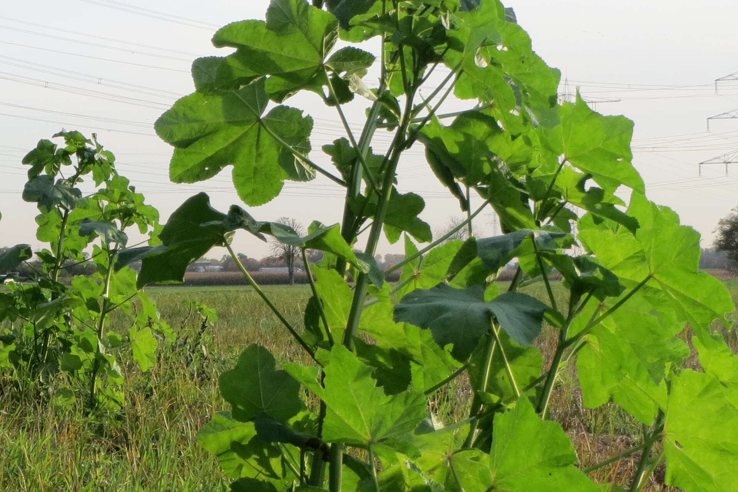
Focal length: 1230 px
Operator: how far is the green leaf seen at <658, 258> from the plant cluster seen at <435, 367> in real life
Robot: 0.30 metres.
